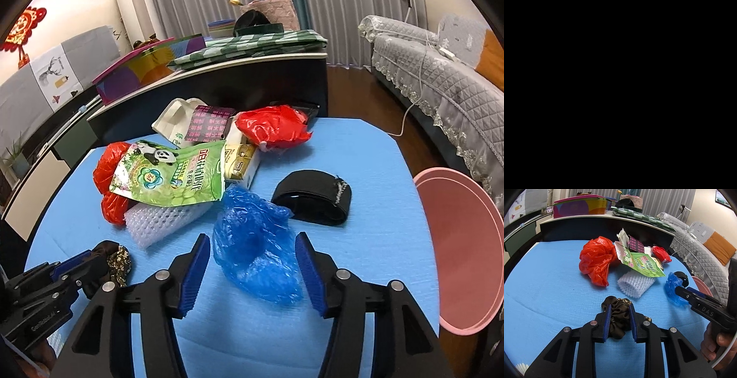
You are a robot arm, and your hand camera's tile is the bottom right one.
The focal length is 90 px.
larger camera distance the spot at (649, 244) or the spot at (604, 295) - The spot at (649, 244).
the spot at (656, 212) depth from viewpoint - 1446 millimeters.
lens-to-spot at (643, 270) distance - 191 millimeters.
camera depth of the spot at (627, 359) - 100 millimeters.
Euclidean the spot at (688, 311)–the spot at (649, 244) - 272 millimeters.
farther one between the spot at (688, 311) and the spot at (621, 319) - The spot at (688, 311).
range the spot at (604, 295) to the spot at (643, 270) - 100 millimeters.
3D distance between the spot at (621, 319) and the spot at (627, 359) - 71 millimeters.
